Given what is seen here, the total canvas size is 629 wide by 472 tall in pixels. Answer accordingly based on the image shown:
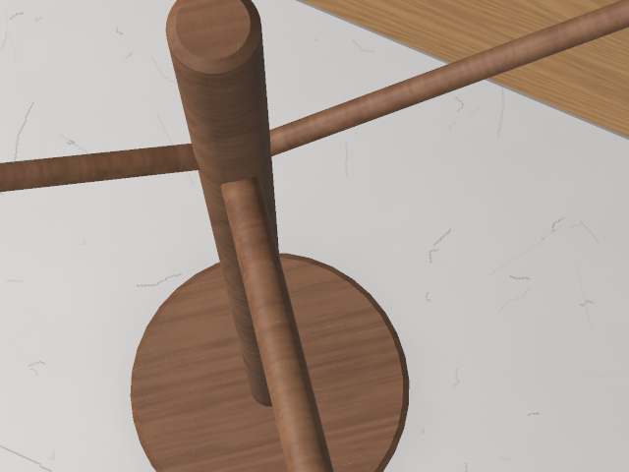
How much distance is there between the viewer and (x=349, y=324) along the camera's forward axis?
722mm

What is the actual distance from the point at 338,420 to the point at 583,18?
1.305ft

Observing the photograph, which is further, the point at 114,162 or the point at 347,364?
the point at 347,364

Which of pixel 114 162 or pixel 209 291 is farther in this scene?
pixel 209 291

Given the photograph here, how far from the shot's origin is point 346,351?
0.719m

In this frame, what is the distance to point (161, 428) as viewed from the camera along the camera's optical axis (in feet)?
2.331

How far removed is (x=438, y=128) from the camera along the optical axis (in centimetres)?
76.0

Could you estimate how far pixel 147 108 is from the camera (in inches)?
29.99

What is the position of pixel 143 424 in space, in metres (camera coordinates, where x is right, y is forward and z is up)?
(-0.076, 0.711, -0.084)

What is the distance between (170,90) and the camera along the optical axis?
0.764m

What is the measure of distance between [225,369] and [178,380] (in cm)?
2.2

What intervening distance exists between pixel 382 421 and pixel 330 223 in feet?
0.324

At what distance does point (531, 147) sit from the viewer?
758 millimetres

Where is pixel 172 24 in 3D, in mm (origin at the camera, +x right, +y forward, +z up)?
(-26, 290, 39)

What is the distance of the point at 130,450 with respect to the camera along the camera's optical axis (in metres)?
0.722

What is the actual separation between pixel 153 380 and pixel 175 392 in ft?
0.038

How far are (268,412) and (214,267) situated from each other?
71mm

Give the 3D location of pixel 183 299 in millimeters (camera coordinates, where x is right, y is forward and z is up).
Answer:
(-60, 725, -29)

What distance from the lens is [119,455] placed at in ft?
2.367

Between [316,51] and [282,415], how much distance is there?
46.0 cm
